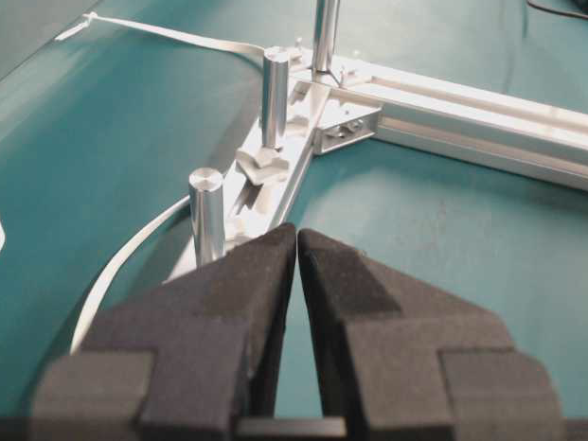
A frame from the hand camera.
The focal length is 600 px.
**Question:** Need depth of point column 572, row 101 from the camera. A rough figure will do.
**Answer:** 41 cm.

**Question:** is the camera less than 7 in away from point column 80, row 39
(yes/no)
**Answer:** No.

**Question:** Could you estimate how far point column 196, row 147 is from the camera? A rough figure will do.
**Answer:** 35 cm.

